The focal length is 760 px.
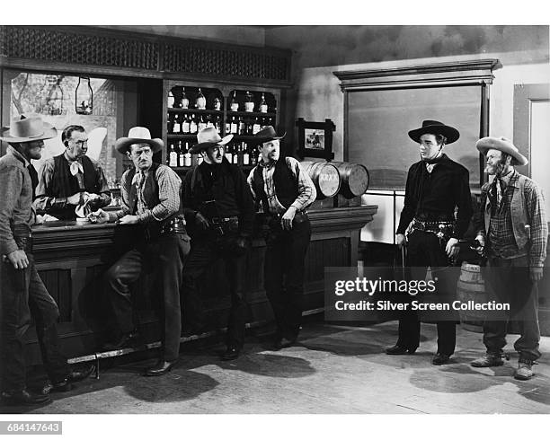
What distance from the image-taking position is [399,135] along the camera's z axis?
6426 mm

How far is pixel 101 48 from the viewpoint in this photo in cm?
649

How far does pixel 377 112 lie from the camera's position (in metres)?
6.58

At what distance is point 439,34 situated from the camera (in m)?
6.06

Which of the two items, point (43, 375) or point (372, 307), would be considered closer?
point (43, 375)

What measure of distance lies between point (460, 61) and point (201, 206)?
248cm

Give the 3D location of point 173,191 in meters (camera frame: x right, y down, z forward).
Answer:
(-0.58, -0.16, 4.36)

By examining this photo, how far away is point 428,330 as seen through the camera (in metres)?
5.47

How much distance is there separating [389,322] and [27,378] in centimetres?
278

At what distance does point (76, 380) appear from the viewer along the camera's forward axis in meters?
4.23

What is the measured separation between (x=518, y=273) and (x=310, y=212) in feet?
5.53

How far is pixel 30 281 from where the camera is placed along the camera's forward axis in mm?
3863

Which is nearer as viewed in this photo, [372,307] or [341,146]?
[372,307]

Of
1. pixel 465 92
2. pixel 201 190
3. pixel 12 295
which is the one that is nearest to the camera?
pixel 12 295

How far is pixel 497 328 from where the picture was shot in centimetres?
465

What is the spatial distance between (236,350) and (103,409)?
1121mm

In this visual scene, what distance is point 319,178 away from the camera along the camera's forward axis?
19.1 feet

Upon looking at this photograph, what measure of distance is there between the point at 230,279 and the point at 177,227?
22.6 inches

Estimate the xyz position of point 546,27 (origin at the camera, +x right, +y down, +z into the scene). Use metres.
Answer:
(1.56, -1.11, 4.36)

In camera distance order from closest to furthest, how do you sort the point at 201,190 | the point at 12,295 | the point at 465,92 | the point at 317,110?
the point at 12,295 < the point at 201,190 < the point at 465,92 < the point at 317,110

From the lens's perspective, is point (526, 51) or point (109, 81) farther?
point (109, 81)

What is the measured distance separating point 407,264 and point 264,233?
1023mm

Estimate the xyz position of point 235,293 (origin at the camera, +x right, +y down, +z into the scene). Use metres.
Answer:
(-0.25, 0.46, 4.80)
